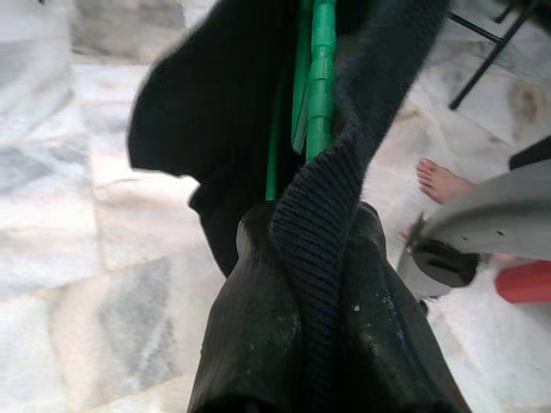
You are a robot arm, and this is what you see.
How far do you reckon pixel 62,399 is from pixel 479,252 (cm)?
74.6
How far do you reckon pixel 516,251 is from pixel 464,115 (cm)?
82.3
How far do you reckon pixel 379,231 is from pixel 535,317 (cm)?
101.5
Depth to pixel 479,252, please. Measure in cm.
37.0
200 centimeters — is pixel 535,317 closer than that to the camera? Reply YES or NO.
YES
